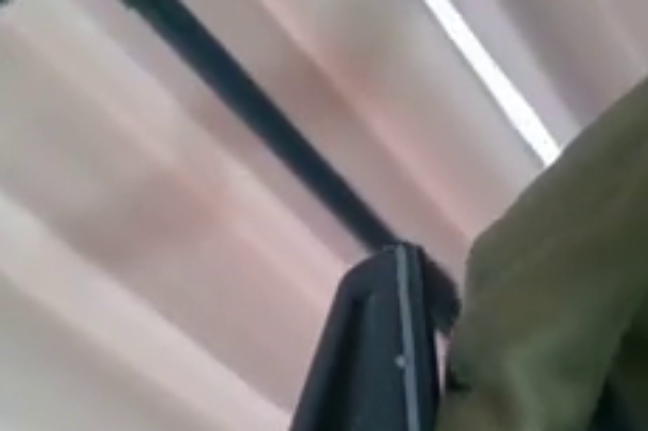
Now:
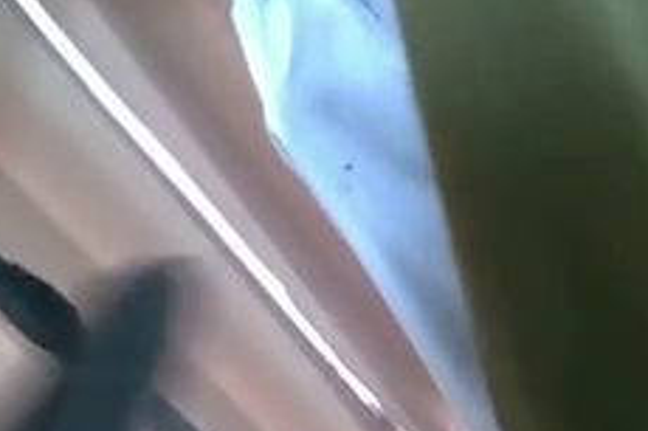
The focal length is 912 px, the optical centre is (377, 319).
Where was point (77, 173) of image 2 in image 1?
[433, 126]
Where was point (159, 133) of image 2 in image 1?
[514, 86]
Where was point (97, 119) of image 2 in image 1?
[458, 74]
